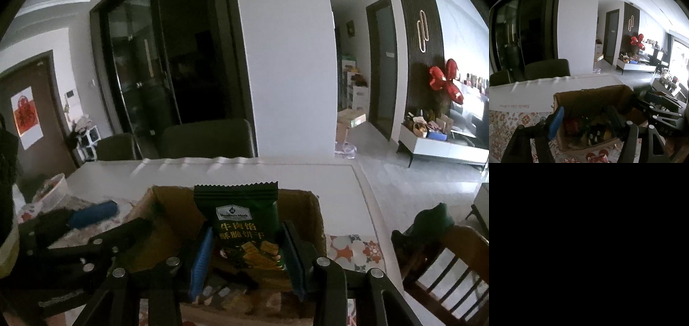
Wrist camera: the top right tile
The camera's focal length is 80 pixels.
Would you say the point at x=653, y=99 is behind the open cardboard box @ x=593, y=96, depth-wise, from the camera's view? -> no
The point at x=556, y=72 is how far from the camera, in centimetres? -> 56.2 cm
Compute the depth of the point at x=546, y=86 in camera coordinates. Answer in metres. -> 0.459 m
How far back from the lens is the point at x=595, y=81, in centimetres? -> 54.8 cm
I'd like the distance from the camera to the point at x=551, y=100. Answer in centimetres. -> 36.7 cm
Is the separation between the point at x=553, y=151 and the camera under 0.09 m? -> no
